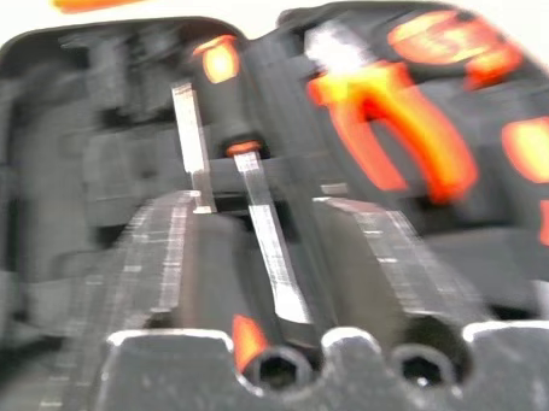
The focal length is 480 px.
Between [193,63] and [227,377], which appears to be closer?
[227,377]

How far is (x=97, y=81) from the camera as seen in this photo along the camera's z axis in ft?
0.776

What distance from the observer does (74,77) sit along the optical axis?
0.816 feet

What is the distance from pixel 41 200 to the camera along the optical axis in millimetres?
198

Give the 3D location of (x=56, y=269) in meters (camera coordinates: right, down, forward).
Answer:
(-0.083, 0.024, 0.175)

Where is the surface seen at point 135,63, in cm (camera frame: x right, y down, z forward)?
(-7.4, -7.6, 24.7)

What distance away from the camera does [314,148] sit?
0.207m

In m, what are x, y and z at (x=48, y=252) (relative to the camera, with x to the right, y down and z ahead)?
(-0.089, 0.018, 0.181)

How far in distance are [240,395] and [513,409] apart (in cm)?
3.0

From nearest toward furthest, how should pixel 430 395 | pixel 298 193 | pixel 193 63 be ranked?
pixel 430 395 → pixel 298 193 → pixel 193 63

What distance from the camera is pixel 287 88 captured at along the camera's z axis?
23.2 centimetres

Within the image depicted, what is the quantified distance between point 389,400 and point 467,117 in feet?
0.671

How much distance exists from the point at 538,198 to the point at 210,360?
182 millimetres

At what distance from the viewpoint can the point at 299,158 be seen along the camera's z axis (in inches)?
8.07

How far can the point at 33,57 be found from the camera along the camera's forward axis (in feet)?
0.797

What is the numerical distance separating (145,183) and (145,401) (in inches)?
5.78

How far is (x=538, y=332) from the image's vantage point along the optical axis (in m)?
0.065

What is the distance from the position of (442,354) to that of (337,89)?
187 millimetres

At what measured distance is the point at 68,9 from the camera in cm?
31.1

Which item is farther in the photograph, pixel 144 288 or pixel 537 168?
pixel 537 168

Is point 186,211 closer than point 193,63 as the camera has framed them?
Yes

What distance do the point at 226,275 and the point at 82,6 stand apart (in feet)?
0.814

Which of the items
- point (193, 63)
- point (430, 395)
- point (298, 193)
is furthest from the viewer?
point (193, 63)
